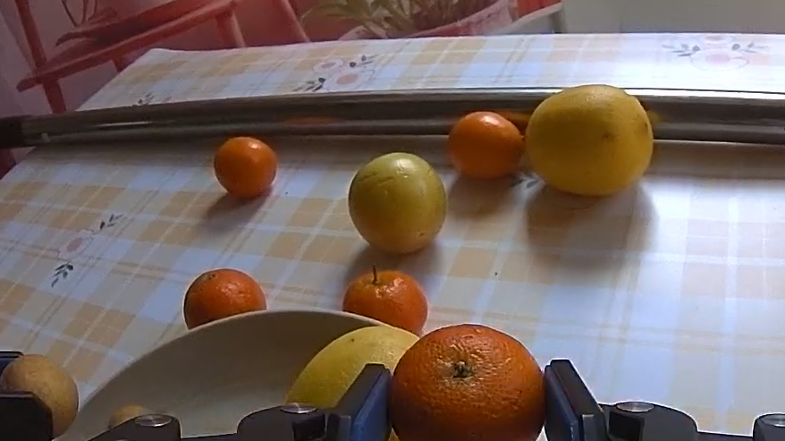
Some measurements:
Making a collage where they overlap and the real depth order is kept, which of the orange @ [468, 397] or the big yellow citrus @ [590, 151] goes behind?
the big yellow citrus
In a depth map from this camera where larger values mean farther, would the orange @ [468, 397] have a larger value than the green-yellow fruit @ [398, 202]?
no
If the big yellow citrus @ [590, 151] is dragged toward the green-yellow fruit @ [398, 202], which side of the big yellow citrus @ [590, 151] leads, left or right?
left
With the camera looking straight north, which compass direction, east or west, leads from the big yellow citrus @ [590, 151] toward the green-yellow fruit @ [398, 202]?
west
